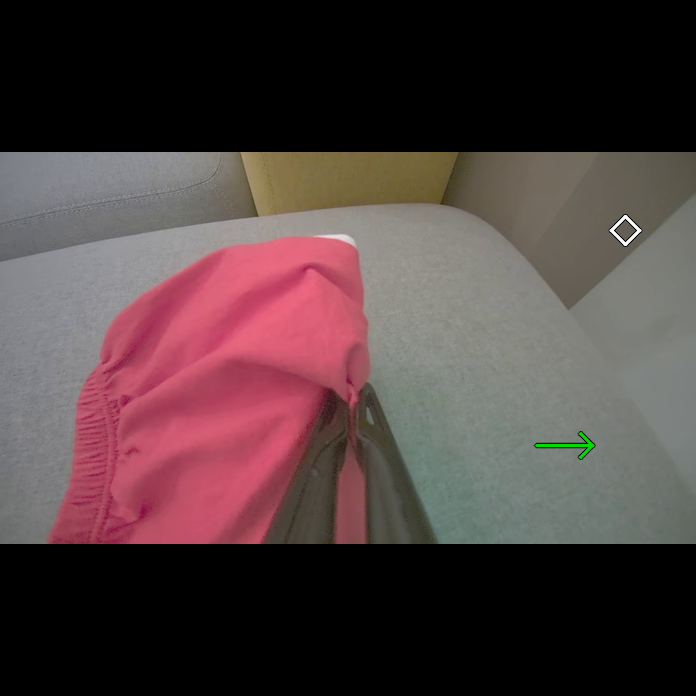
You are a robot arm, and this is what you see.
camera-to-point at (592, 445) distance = 0.181 meters.
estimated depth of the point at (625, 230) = 0.349 meters.
